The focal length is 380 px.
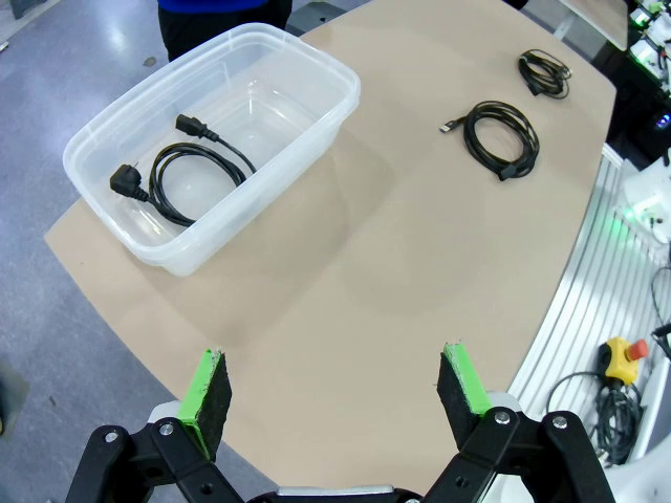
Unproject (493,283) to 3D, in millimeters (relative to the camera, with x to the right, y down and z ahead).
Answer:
(216, 33, 485)

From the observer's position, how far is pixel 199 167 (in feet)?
1.559

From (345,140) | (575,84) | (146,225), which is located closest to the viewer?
(146,225)

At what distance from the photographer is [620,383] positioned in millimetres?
572

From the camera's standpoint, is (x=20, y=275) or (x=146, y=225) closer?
(x=146, y=225)

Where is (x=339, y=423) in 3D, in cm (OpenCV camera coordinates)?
(0.5, 18.2, 39.3)

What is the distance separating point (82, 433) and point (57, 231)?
103.7 cm

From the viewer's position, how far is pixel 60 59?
166.2cm

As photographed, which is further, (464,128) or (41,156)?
(41,156)

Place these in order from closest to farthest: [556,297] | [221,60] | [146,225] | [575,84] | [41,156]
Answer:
[146,225] → [221,60] → [556,297] → [575,84] → [41,156]

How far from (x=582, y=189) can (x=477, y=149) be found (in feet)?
0.778

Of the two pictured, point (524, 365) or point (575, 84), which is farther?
point (575, 84)

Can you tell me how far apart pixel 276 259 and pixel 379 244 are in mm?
131

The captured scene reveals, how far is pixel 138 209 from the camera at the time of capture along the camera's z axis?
43.2cm

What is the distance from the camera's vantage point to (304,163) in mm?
469

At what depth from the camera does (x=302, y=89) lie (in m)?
0.493

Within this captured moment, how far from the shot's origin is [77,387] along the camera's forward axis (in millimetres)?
1091

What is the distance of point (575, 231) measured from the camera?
0.548 metres

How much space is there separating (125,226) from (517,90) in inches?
29.12

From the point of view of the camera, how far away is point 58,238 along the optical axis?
1.364 ft

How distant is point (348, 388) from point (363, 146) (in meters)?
0.336

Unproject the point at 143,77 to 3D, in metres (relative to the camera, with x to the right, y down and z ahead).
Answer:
(-1.005, -0.956, 1.658)

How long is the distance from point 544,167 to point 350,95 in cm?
39.3
